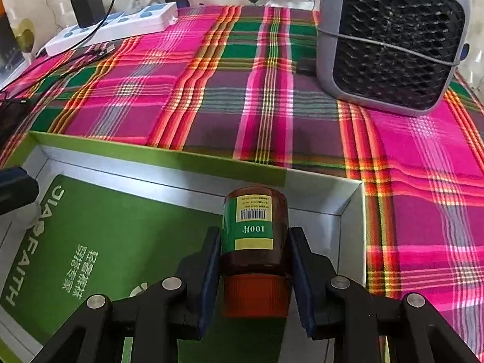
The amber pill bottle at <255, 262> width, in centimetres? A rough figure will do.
roughly 3cm

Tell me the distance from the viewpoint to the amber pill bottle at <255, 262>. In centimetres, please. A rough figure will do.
9cm from the camera.

